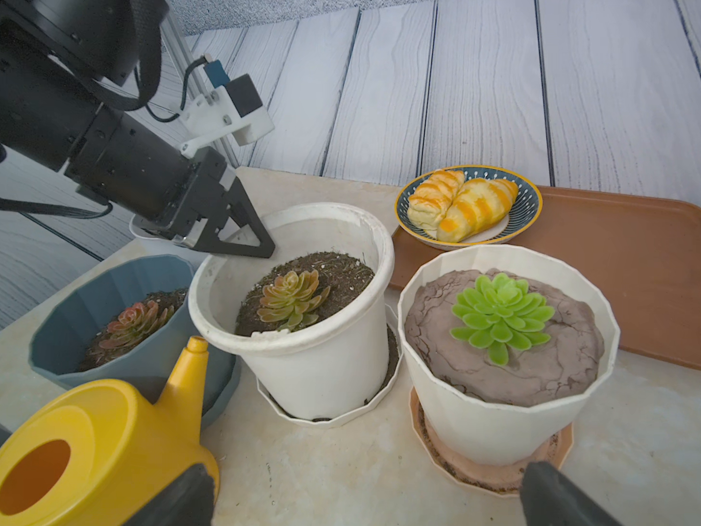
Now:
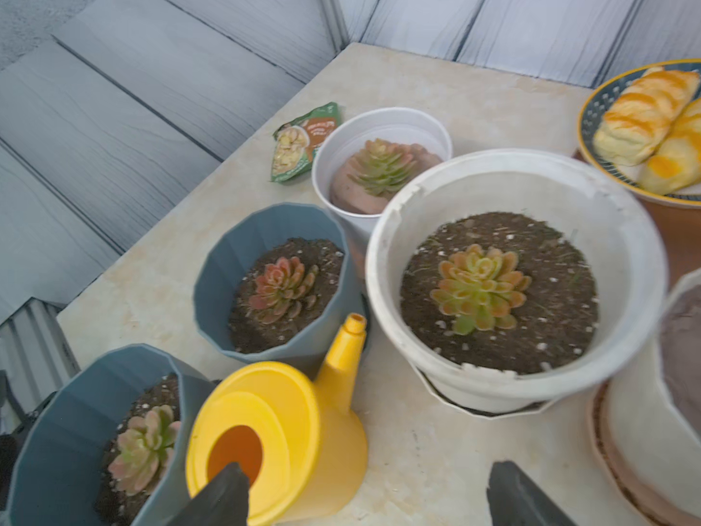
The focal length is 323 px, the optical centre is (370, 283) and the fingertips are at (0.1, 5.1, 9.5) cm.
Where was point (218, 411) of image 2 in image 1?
[31, 432]
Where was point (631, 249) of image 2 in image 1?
[378, 247]
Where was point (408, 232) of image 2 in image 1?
[239, 270]
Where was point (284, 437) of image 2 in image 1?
[94, 439]
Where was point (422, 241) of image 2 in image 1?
[258, 280]
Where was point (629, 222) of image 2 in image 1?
[375, 232]
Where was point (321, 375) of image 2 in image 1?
[162, 398]
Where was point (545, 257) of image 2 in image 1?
[346, 275]
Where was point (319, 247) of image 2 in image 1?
[177, 295]
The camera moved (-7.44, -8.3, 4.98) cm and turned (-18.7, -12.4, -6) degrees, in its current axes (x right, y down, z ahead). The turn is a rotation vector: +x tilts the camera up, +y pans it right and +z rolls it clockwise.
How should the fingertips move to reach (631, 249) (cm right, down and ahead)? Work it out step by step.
Same point in image 1: (378, 247)
Lens distortion: small
Corrected for the turn = (378, 247) rotated by (18.7, 12.4, 6) degrees = (465, 134)
Disparity in x = 465 - 631 = -166 px
Pixels from centre = 465 - 370 = 95 px
Depth = (focal length * move right - pixels from centre * move ahead) / disparity = (323 * (-7.44) - 95 * 4.98) / (-166) = (-2403.12 - 473.1) / (-166) = -2876.22 / (-166) = 17.3 cm
Right of the camera = (x - centre x) * depth / focal length = (631 - 370) * 17.3 / 323 = 14.0 cm
Down from the camera = (y - centre y) * depth / focal length = (249 - 283) * 17.3 / 323 = -1.8 cm
From the fingertips = (right, down, depth) - fingertips = (14.0, -1.8, 17.3) - (0.1, 5.1, 9.5) = (13.9, -6.9, 7.8) cm
Between the fingers? no
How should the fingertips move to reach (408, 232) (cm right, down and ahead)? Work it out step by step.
Same point in image 1: (239, 270)
Lens distortion: small
Corrected for the turn = (239, 270) rotated by (18.7, 12.4, 6) degrees = (317, 153)
Disparity in x = 317 - 408 = -91 px
Pixels from centre = 317 - 370 = -53 px
Depth = (focal length * move right - pixels from centre * move ahead) / disparity = (323 * (-7.44) - (-53) * 4.98) / (-91) = (-2403.12 - (-263.94)) / (-91) = -2139.18 / (-91) = 23.5 cm
Right of the camera: about 2.7 cm
Down from the camera: about -3.4 cm
From the fingertips = (right, down, depth) - fingertips = (2.7, -3.4, 23.5) - (0.1, 5.1, 9.5) = (2.6, -8.5, 14.0) cm
Between the fingers? no
